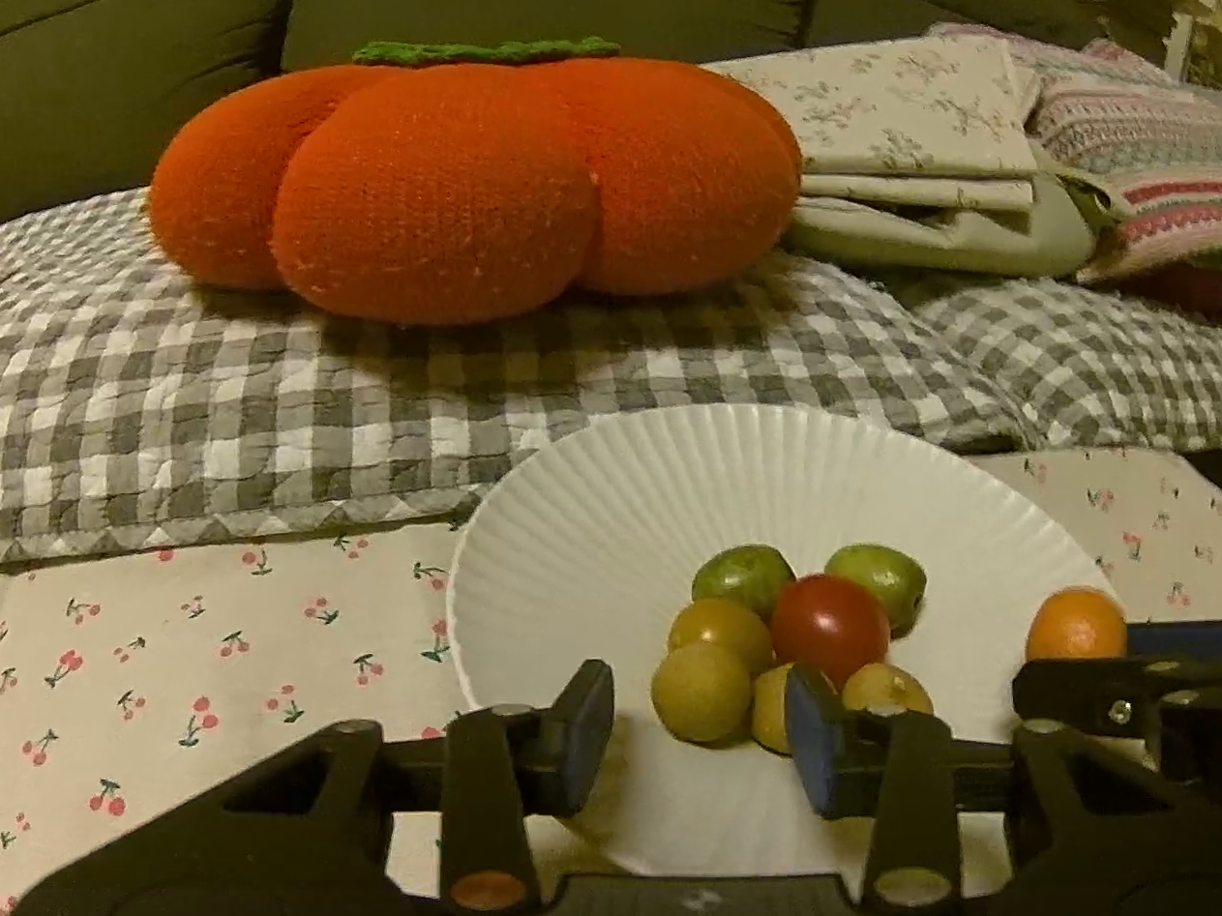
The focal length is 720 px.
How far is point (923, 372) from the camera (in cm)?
34.7
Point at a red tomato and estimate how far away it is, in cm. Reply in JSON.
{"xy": [830, 625], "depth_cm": 20.8}
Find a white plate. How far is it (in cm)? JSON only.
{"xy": [582, 550], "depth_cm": 23.0}
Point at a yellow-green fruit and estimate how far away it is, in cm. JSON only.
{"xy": [700, 690], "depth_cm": 18.1}
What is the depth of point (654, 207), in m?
0.270
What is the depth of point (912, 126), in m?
0.476
